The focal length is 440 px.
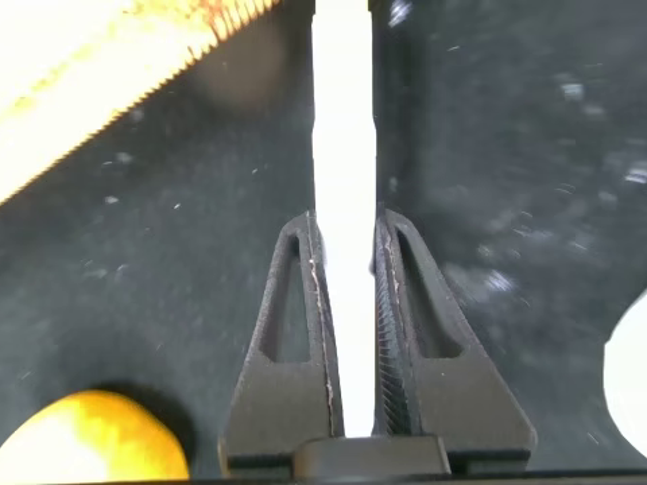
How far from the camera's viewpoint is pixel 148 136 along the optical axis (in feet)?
0.485

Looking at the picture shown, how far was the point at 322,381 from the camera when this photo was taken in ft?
0.276

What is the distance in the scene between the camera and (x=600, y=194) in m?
0.145

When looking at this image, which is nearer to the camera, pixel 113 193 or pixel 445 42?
pixel 445 42

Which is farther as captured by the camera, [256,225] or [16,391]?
[16,391]

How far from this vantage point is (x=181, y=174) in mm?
152

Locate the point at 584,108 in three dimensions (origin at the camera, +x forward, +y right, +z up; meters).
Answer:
(0.136, 0.081, 0.041)

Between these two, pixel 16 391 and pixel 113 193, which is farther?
pixel 16 391

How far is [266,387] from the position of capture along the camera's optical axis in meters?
0.083

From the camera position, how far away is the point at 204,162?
149 millimetres

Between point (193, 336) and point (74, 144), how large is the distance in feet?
0.273

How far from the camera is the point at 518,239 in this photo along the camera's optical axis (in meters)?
0.151

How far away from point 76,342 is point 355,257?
0.430 feet

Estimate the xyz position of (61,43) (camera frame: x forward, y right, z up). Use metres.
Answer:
(0.076, -0.047, 0.036)

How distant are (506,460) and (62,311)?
170 mm

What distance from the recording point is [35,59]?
7.7cm

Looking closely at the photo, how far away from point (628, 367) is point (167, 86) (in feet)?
0.634

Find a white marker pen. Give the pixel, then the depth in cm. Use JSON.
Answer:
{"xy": [344, 135], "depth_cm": 11.4}
